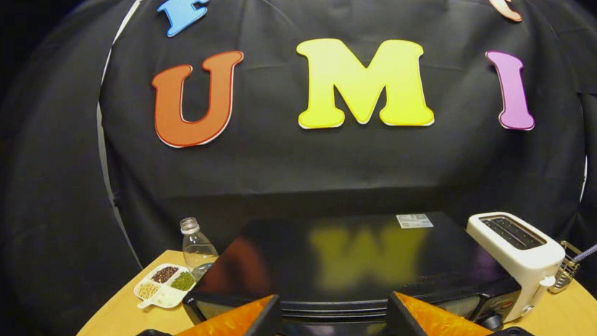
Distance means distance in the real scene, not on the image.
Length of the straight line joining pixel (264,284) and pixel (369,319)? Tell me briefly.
Straight line: 97 millimetres.
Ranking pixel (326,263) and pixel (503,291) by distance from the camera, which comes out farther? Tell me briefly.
Farther: pixel (326,263)
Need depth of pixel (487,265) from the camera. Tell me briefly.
146 millimetres from the camera.
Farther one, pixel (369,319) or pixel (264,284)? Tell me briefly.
Pixel (264,284), by depth.
